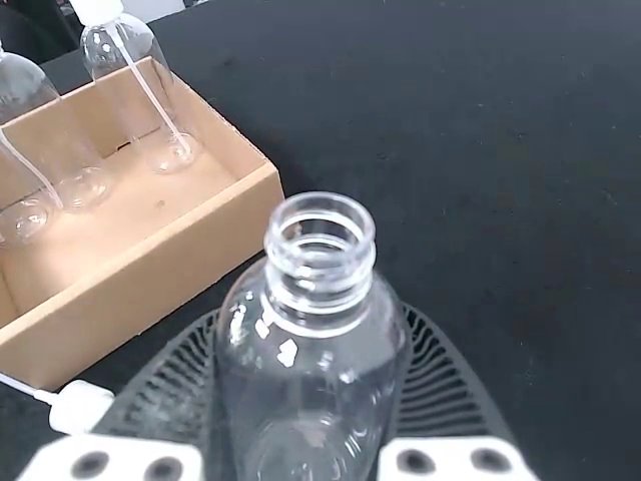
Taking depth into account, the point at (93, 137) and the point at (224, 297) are 145mm apart.
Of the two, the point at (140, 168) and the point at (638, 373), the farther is the point at (140, 168).
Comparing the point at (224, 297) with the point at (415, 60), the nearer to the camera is the point at (224, 297).
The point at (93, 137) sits 292mm from the camera.
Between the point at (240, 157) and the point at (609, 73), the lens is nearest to the point at (240, 157).
